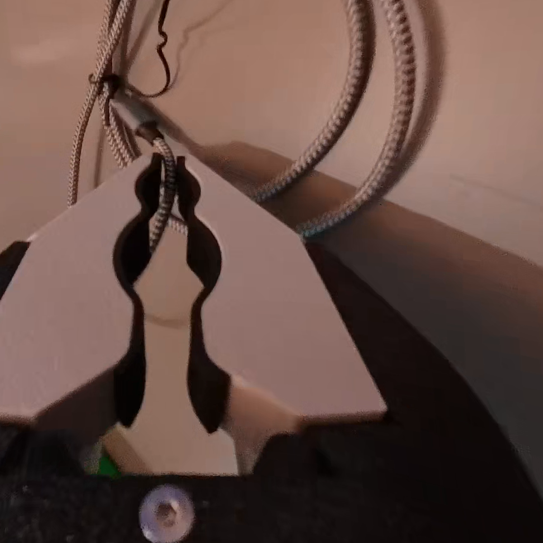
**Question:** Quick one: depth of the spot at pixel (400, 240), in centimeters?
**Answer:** about 12.5 centimeters

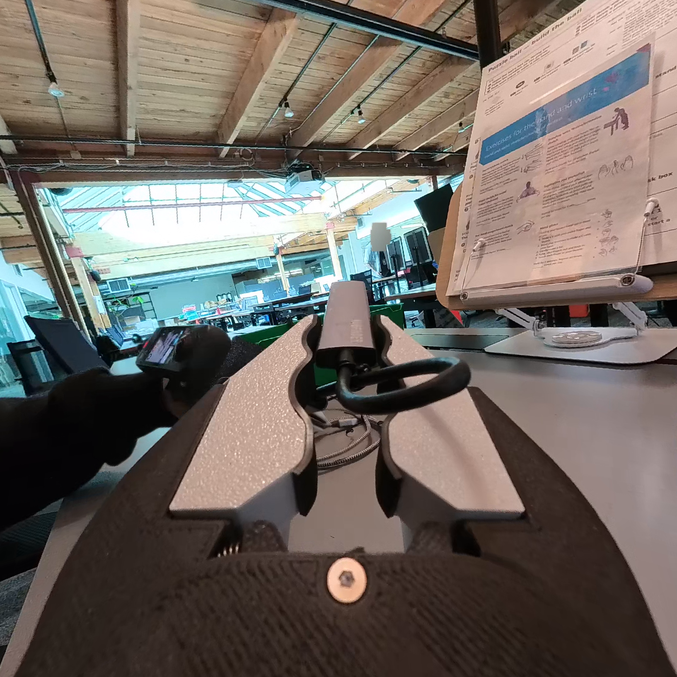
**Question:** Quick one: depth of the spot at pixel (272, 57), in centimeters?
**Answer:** about 339.6 centimeters

